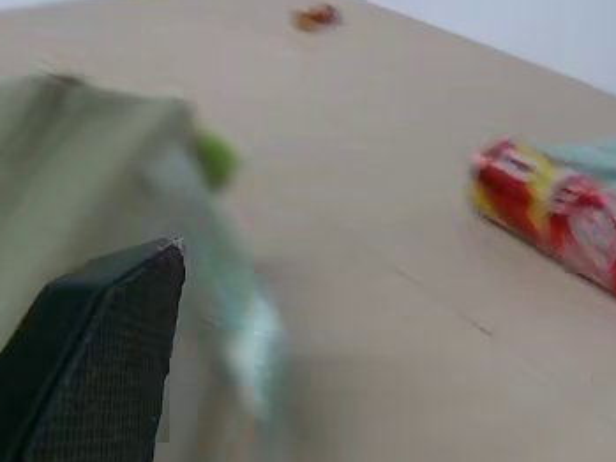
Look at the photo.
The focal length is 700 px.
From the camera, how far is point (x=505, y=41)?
About 76.3 centimetres.
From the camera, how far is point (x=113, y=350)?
About 7.8 centimetres.
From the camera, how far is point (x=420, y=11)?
About 84.3 centimetres.
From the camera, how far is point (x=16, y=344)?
About 7.2 centimetres.
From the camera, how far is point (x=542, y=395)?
About 36.2 centimetres.
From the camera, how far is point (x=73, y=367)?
About 6.8 centimetres.
